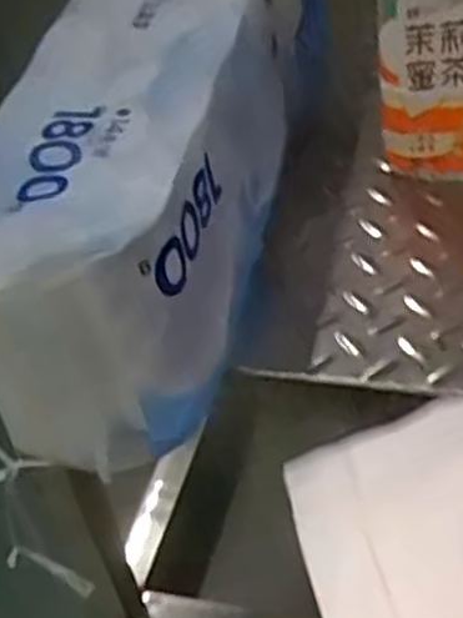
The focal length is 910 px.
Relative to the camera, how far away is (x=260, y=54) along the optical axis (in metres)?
0.69

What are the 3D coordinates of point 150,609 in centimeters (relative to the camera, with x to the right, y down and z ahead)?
(-8.0, 29.5, 87.5)

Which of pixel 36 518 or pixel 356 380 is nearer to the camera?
pixel 356 380

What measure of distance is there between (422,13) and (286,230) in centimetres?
17.4

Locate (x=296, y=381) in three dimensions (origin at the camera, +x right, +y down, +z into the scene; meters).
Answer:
(0.041, 0.046, 0.573)

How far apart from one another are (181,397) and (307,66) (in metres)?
0.41

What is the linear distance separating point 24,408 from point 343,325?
212mm

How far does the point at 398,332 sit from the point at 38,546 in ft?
1.33

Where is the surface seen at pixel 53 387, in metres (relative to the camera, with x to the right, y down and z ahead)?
(-0.099, 0.044, 0.513)

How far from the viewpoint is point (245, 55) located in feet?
2.10

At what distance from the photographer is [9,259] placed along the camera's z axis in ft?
1.54

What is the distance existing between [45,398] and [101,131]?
154mm

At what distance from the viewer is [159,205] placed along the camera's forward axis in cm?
48.3

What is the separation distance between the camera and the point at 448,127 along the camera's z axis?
67.3 centimetres

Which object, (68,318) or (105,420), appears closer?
(68,318)

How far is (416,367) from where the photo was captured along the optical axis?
567mm

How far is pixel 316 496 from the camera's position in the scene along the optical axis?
171mm

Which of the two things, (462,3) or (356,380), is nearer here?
(356,380)

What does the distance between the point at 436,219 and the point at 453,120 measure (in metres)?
0.07

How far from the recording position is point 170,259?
1.596 ft

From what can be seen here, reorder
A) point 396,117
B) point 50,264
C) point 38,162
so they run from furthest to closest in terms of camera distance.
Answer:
point 396,117 > point 38,162 > point 50,264

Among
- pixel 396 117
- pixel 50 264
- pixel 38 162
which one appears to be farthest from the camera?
pixel 396 117

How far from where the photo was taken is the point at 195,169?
1.712 ft
